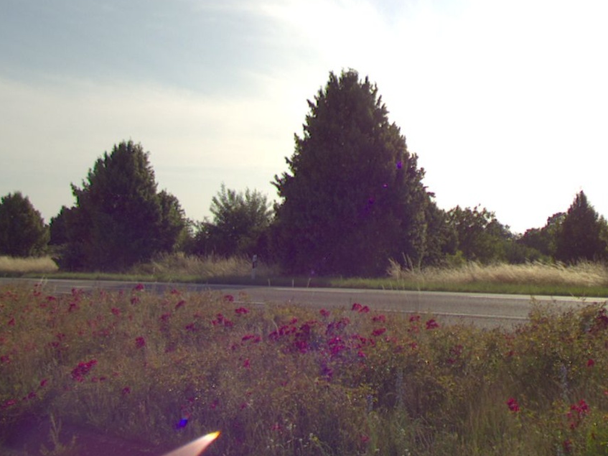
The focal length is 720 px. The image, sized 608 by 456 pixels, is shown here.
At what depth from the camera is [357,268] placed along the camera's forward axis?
103 feet

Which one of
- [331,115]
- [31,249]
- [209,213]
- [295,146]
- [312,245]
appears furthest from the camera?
[31,249]

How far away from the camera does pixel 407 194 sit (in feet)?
101

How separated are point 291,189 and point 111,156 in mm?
16423

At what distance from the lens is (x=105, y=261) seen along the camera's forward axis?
132ft

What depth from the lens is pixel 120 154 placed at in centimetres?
4308

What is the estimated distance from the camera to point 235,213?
2387 inches

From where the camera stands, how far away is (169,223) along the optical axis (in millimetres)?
42254

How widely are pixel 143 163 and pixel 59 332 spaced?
3606 centimetres

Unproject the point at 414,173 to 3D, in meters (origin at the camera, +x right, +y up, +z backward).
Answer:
(5.07, 2.43, -32.54)

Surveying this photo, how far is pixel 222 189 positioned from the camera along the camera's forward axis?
200ft

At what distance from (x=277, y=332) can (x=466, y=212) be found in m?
64.4

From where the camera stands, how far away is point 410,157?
107 feet

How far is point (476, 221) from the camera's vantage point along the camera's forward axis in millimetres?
71565

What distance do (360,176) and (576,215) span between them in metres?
20.4

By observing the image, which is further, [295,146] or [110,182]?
[110,182]

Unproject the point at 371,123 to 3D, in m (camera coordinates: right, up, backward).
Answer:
(3.06, 4.59, -32.46)

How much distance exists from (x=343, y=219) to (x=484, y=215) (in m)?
43.5

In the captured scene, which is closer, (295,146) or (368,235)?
(368,235)

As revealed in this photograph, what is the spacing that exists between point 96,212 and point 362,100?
16.9 m

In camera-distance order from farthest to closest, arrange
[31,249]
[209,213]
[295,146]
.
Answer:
[31,249] > [209,213] > [295,146]

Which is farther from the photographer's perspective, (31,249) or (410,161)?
(31,249)

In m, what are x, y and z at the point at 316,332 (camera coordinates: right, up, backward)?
(0.13, -1.12, -7.85)
